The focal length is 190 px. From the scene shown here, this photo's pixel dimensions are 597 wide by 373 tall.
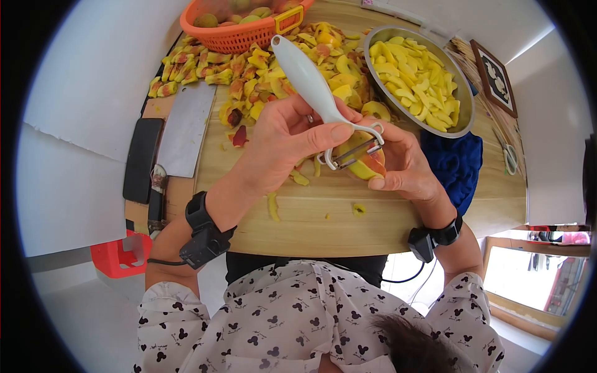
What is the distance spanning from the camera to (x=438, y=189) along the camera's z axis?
0.22 m

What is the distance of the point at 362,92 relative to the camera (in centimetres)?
26.8

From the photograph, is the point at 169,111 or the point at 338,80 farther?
the point at 169,111

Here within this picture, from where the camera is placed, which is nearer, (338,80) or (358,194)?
(338,80)

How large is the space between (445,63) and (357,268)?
543 mm

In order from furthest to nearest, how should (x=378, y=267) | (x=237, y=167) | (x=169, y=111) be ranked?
(x=378, y=267) → (x=169, y=111) → (x=237, y=167)

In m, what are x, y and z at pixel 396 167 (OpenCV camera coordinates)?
(0.121, -0.020, 0.241)

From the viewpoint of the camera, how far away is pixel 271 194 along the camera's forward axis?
0.918ft

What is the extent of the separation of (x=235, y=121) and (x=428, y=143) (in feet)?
1.07

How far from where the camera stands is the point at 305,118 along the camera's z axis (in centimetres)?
20.1

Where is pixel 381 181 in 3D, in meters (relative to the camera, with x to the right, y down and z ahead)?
(0.075, -0.001, 0.186)

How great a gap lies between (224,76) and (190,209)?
22.5 centimetres

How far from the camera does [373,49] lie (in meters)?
0.26

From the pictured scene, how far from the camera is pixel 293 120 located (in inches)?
7.22

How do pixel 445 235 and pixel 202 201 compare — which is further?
pixel 445 235

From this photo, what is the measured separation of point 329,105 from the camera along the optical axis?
154mm

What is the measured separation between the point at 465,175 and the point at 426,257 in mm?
166

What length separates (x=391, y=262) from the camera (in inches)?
40.99

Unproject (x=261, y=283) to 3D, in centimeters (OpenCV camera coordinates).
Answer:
(-8.9, 19.2, 32.1)

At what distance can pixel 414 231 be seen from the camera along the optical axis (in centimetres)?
26.1

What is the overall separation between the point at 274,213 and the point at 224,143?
0.451 ft

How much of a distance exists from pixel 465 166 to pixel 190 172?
47.2cm

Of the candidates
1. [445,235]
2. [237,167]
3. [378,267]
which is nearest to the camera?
[237,167]
